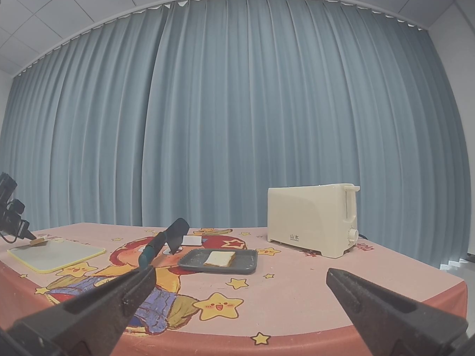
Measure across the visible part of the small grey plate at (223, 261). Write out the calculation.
Real size ≈ 16.0 cm
Edges: (179, 260), (257, 262)
Size in the image = √((257 - 179)² + (262 - 260)²) = 78 px
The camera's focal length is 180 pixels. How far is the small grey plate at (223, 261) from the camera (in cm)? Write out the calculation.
Depth = focal length × real size / size in the image = 180 × 16.0 / 78 = 36.9 cm
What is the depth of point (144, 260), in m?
0.291
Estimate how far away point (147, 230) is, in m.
0.676
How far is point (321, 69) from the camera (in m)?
1.266
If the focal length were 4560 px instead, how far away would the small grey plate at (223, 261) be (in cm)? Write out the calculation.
Depth = focal length × real size / size in the image = 4560 × 16.0 / 78 = 935.4 cm
